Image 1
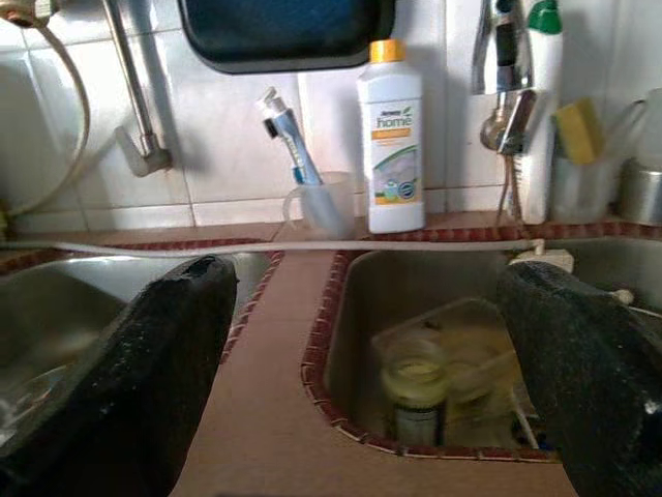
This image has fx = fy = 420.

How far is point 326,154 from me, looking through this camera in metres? 0.572
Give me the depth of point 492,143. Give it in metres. 0.511
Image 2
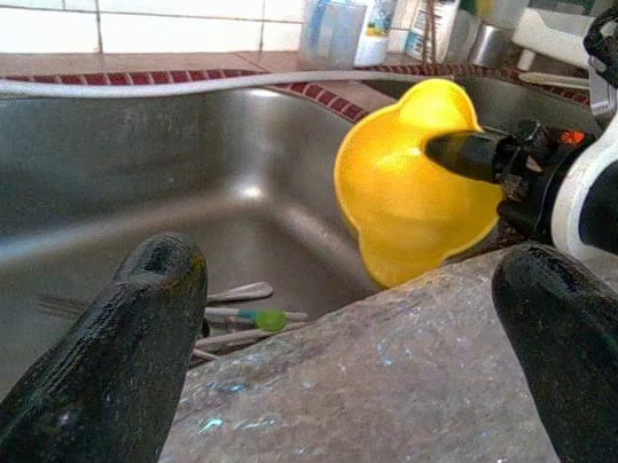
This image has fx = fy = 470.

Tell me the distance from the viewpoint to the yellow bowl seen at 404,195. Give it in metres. 0.322
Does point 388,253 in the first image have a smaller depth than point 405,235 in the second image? No.
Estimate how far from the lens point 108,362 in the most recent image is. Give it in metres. 0.063
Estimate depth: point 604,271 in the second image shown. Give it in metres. 0.235
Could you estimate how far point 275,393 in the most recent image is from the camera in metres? 0.140
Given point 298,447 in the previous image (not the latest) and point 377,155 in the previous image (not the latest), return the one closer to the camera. point 298,447 in the previous image (not the latest)
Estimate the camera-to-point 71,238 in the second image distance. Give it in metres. 0.425
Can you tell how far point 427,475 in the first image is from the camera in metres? 0.202
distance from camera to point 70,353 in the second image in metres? 0.062
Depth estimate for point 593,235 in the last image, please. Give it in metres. 0.222
